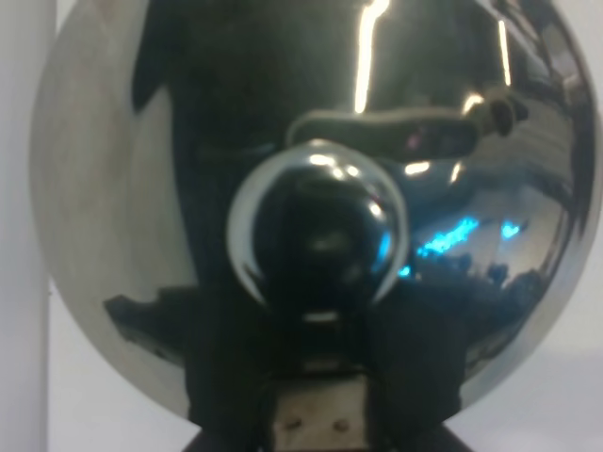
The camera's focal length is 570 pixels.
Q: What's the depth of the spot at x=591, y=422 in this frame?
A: 21.6 cm.
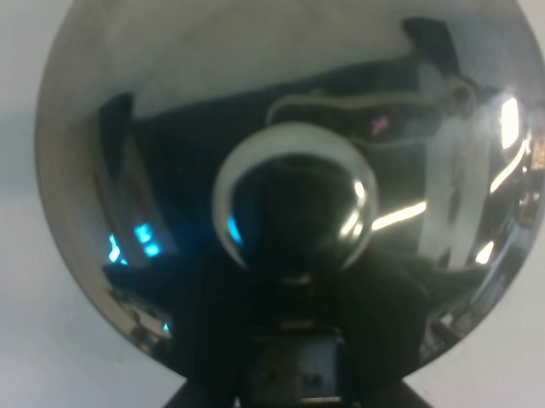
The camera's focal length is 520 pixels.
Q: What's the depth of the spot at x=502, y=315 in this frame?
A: 20.9 cm.
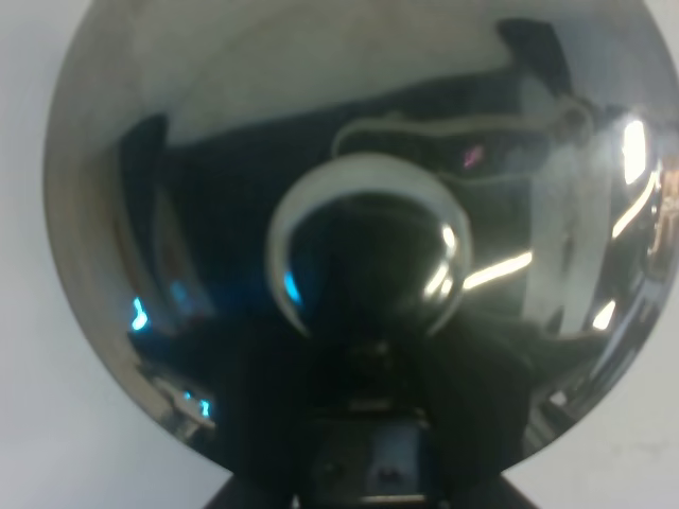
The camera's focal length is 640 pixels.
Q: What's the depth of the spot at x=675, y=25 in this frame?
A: 22.9 cm.
